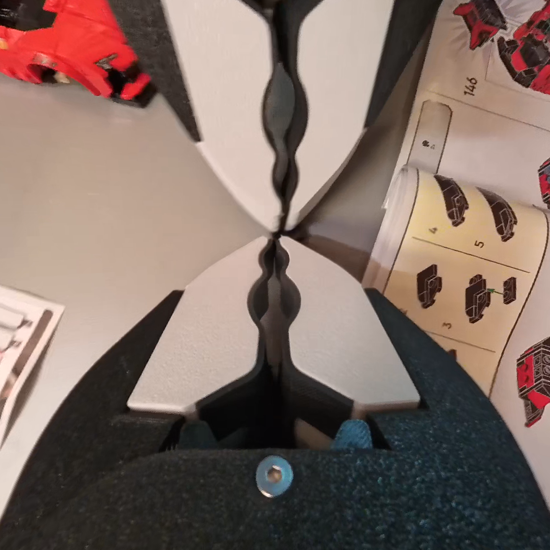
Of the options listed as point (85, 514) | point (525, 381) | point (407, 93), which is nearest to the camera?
point (85, 514)

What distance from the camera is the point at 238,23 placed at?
80mm

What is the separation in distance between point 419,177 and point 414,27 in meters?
0.065

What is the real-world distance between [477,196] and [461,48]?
103 millimetres

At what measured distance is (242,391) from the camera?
0.070 meters

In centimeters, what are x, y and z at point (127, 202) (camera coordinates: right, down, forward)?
(-7.4, -3.7, 15.2)

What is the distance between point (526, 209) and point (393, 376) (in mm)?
126

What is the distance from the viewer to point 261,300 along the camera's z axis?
0.340 feet

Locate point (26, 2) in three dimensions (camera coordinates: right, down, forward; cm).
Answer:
(-11.5, -12.6, 13.7)

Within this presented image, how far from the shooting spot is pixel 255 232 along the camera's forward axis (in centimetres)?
15.4

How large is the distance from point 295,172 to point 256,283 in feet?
0.159

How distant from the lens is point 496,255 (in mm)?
137

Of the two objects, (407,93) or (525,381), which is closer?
(525,381)

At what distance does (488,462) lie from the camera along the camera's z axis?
0.056 meters

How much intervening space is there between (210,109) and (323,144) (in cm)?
4.0

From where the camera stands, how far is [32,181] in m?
0.150

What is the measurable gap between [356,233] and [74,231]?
0.457 ft

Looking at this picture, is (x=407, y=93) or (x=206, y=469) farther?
(x=407, y=93)

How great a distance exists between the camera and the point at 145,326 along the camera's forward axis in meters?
0.084

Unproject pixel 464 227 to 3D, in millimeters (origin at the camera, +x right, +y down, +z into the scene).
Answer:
(84, -21, 135)

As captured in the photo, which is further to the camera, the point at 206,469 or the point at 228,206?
the point at 228,206

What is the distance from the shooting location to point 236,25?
8.0 cm

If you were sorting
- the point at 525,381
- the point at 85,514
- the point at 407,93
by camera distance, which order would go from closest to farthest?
the point at 85,514 → the point at 525,381 → the point at 407,93
